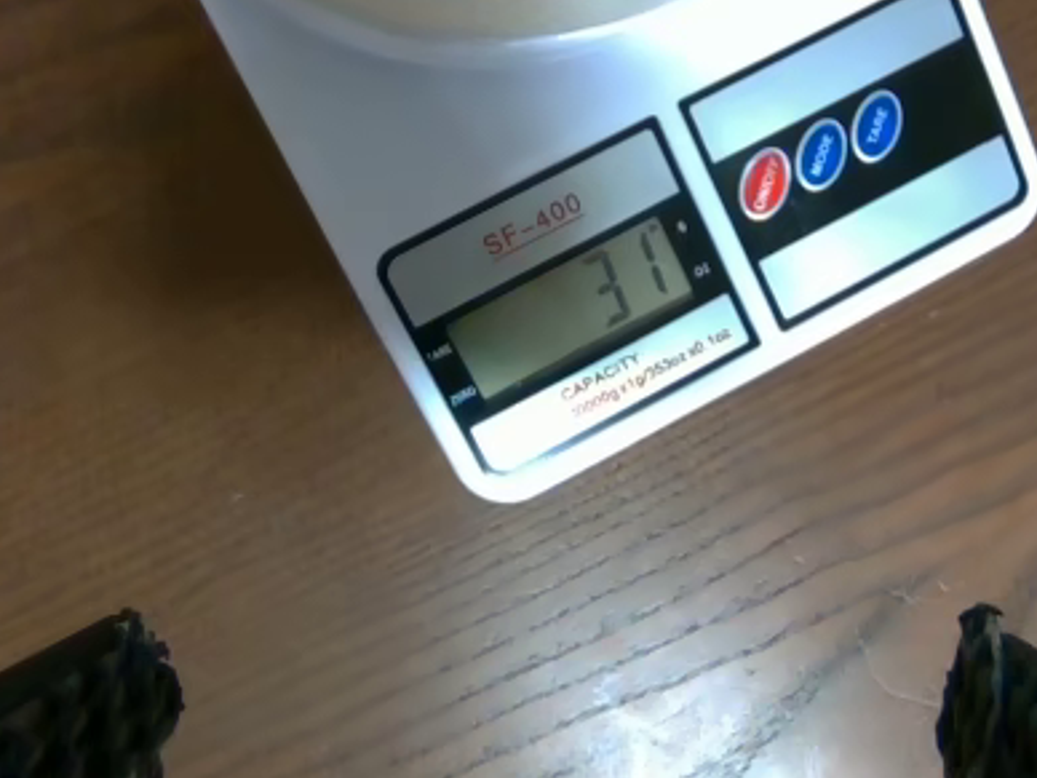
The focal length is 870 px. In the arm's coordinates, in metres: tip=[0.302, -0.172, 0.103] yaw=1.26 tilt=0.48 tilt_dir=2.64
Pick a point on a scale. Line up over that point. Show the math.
Scale: pixel (613, 239)
Spot straight below the gripper: (514, 520)
Gap right in the image ≈ 0.020 m
Gap up in the image ≈ 0.064 m
Image right, in the arm's axes = (cos(yaw), sin(yaw)) = (cos(1.26), sin(1.26)) = (0.306, 0.952)
Image up, in the arm's axes = (-sin(yaw), cos(yaw)) = (-0.952, 0.306)
Move = gap right × image right + gap up × image up = 0.020 × (0.306, 0.952) + 0.064 × (-0.952, 0.306) = (-0.055, 0.039) m
Goal = tip + move = (0.302, -0.172) + (-0.055, 0.039) = (0.247, -0.133) m
Length of the move = √((-0.055)² + 0.039²) = 0.067 m
Lined up before the move (within 0.02 m)? 0.067 ≥ 0.02, so no
